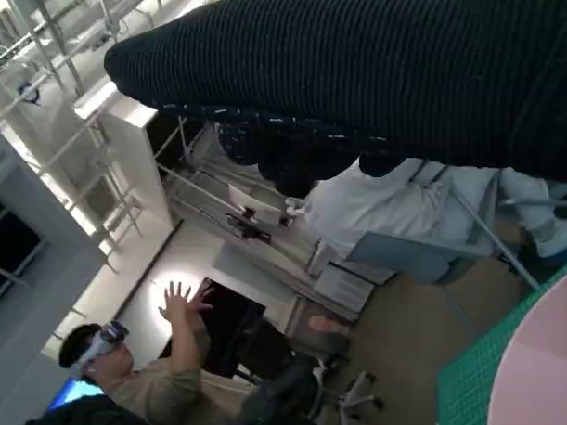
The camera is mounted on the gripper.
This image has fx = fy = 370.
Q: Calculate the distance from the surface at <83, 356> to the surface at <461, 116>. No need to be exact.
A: 133 cm
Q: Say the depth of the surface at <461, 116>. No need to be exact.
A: 7 cm
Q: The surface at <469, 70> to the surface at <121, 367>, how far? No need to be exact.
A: 133 cm
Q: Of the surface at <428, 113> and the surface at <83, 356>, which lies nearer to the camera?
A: the surface at <428, 113>
